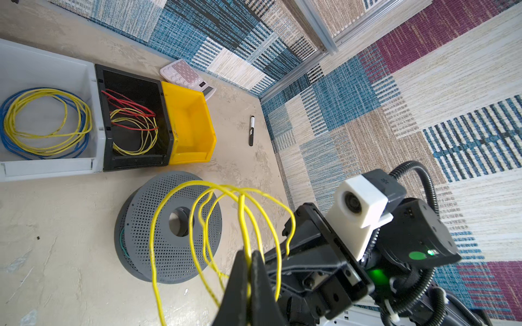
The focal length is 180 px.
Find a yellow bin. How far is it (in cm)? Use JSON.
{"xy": [189, 116], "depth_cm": 55.1}
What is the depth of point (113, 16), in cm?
46.4
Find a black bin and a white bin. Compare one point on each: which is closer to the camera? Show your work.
Black bin: pixel (142, 88), depth ~ 41.6 cm
White bin: pixel (44, 66), depth ~ 29.8 cm
Depths: 29.8 < 41.6
Closer: white bin
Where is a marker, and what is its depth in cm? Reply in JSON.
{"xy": [251, 137], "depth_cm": 74.6}
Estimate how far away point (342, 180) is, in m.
0.722
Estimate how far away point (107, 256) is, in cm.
32.0
